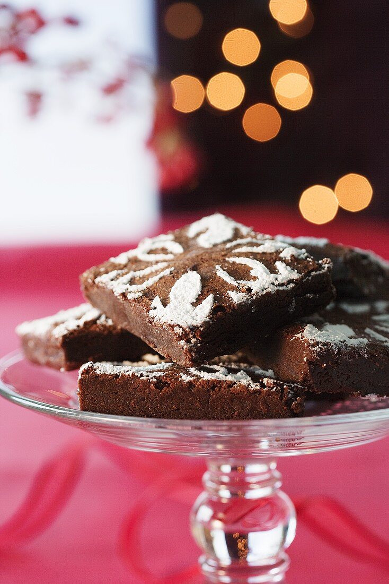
How much distance separates the camera from the spot at pixel x=380, y=466?
[A] 52 cm
[B] 25 cm
-> [A]
How far does the camera sit from the chocolate brownie @ x=207, y=289?
[A] 18 cm
[B] 36 cm
[C] 9 cm
-> [B]
From the camera's point of view, which is nearer: the spot at pixel x=161, y=498 or the spot at pixel x=86, y=381?
[A] the spot at pixel x=86, y=381
[B] the spot at pixel x=161, y=498
-> [A]
